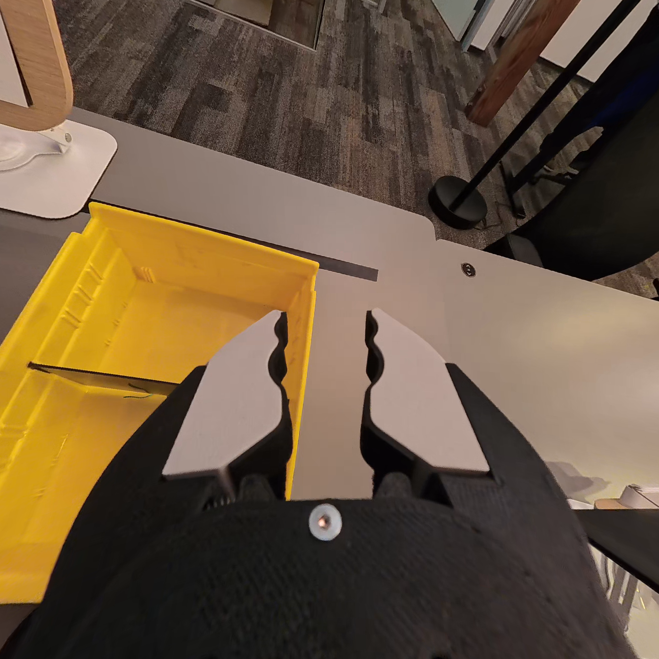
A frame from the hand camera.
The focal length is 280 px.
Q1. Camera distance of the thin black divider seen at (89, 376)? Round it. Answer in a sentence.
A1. The thin black divider seen at (89, 376) has a depth from the camera of 23 cm.

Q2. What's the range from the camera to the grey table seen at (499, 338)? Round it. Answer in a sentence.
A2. The z-distance from the camera to the grey table seen at (499, 338) is 52 cm.

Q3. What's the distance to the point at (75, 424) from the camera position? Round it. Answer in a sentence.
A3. The point at (75, 424) appears at a camera distance of 26 cm.

